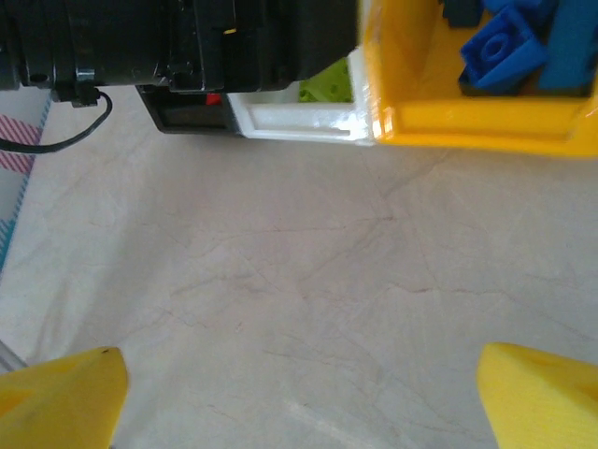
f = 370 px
gripper pushed 9 centimeters where it points... still short of the blue lego seen at 505,51?
A: No
B: Yes
B: Yes
Give the end-effector-frame move to the yellow bin seen at 420,108, all three parts.
A: 7.1 centimeters right; 4.0 centimeters up; 15.4 centimeters forward
B: 7.1 centimeters right; 4.0 centimeters down; 15.4 centimeters forward
C: 7.1 centimeters left; 4.0 centimeters up; 15.4 centimeters forward
D: 7.1 centimeters left; 4.0 centimeters down; 15.4 centimeters forward
A: 7.1 centimeters right; 4.0 centimeters up; 15.4 centimeters forward
Across and up/down, how far is the blue lego seen at 505,51 from where the TCP is pointing?
A: 11.0 centimeters left; 7.0 centimeters up
B: 11.0 centimeters right; 7.0 centimeters up
C: 11.0 centimeters right; 7.0 centimeters down
D: 11.0 centimeters left; 7.0 centimeters down
B: 11.0 centimeters right; 7.0 centimeters up
